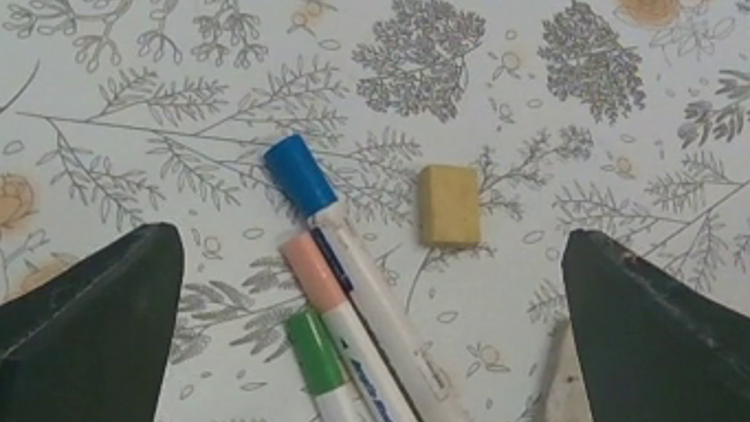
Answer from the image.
Left of the end effector or right of it, where's the tan block at (447, 185)? Answer: Right
In this picture, the blue cap at (295, 170) is left of the gripper or right? Answer: Left
How far from the tips of my gripper is the pen at (392, 416)? Report lengths in m. Answer: 0.186 m
By how much should the gripper move forward to bring its tips level with the tan block at (447, 185)? Report lengths in m. Answer: 0.131 m
